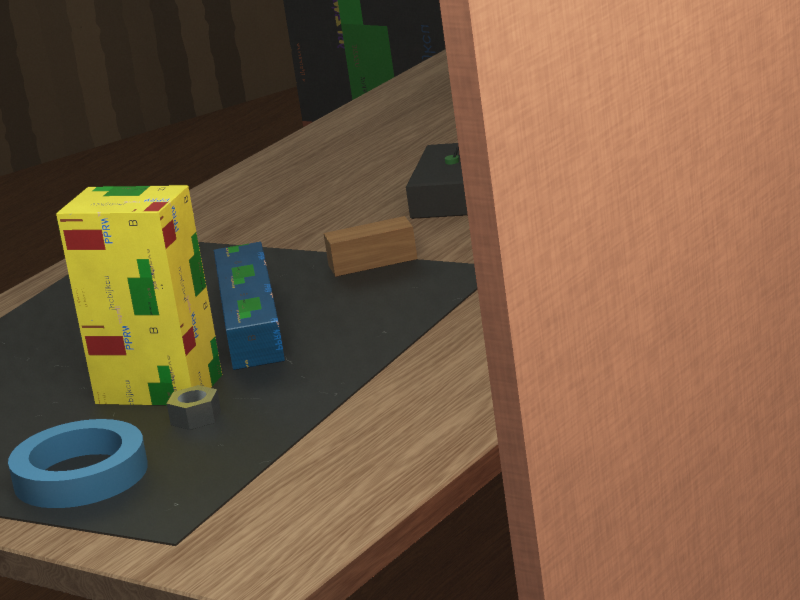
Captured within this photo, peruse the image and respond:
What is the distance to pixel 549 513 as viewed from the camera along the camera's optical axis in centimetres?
142.5

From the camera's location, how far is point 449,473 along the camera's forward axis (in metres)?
1.770

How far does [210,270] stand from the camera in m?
2.240

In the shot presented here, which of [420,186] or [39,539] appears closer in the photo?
[39,539]

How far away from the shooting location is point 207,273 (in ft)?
7.328

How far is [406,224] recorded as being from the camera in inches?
86.05

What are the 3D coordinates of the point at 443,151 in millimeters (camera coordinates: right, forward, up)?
(45, 2368, 154)

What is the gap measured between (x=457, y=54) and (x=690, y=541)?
0.449 meters

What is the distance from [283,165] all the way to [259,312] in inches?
20.52

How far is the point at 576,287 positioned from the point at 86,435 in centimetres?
59.9

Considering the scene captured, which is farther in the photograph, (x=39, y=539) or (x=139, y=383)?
(x=139, y=383)

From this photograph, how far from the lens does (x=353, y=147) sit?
2.538 metres

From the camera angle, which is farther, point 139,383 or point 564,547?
point 139,383

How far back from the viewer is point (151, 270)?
6.247 ft

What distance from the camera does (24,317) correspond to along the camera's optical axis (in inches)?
86.27

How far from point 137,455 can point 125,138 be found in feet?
11.943

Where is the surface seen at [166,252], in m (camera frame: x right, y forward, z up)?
(-0.193, 1.893, 0.039)
